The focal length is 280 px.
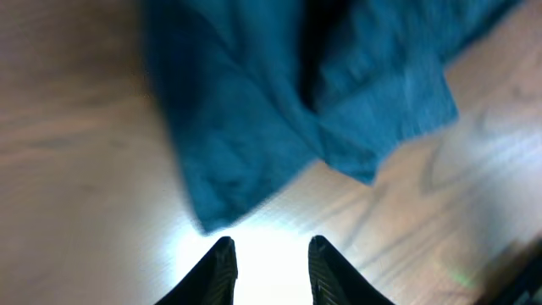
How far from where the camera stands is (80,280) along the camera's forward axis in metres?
0.208

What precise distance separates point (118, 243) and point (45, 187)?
0.217ft

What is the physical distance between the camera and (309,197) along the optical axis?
260 mm

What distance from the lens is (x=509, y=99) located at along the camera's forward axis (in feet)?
1.084

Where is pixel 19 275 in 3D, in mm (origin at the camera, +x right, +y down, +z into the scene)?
(-183, 89, 198)

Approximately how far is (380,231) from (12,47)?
34.6 cm

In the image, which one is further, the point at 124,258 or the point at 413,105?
the point at 413,105

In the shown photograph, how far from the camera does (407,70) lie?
28.5 centimetres

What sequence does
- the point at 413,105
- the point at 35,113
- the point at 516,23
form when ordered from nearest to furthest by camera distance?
the point at 35,113, the point at 413,105, the point at 516,23

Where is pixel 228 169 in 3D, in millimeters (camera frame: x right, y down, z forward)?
(-39, 14, 238)

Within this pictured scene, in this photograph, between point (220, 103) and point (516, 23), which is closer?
point (220, 103)

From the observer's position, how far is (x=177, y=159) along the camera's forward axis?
226 millimetres

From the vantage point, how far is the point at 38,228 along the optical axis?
0.655ft

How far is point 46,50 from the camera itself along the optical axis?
197mm

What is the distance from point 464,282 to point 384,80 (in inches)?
10.08

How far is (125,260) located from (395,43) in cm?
32.0

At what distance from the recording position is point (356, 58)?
0.868 feet

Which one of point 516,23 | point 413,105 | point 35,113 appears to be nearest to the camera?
point 35,113

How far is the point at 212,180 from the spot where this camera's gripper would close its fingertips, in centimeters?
14.8

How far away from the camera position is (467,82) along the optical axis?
12.24 inches

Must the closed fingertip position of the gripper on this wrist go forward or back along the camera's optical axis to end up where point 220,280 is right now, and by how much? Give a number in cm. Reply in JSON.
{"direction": "back", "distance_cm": 1.9}

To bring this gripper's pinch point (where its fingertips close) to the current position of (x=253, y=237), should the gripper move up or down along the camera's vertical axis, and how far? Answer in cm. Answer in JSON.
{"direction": "down", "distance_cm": 4.2}

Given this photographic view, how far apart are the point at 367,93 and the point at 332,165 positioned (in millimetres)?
79

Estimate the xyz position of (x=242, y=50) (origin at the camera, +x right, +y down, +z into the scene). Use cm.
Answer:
(-2.7, -8.9, 23.8)

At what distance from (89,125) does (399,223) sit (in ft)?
0.987

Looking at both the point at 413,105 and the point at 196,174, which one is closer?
the point at 196,174

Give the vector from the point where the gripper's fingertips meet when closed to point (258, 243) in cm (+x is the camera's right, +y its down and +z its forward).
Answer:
(-1.2, 4.8, 15.2)
